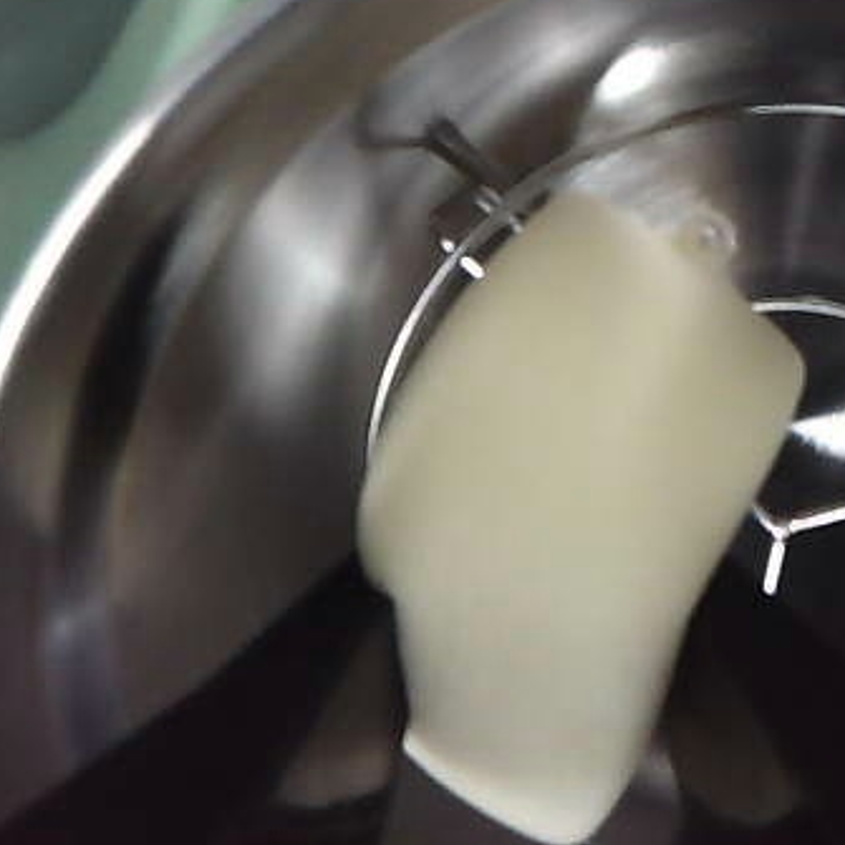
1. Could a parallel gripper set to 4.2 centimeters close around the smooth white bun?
yes
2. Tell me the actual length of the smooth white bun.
approximately 5 centimeters
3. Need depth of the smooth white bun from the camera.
approximately 10 centimeters
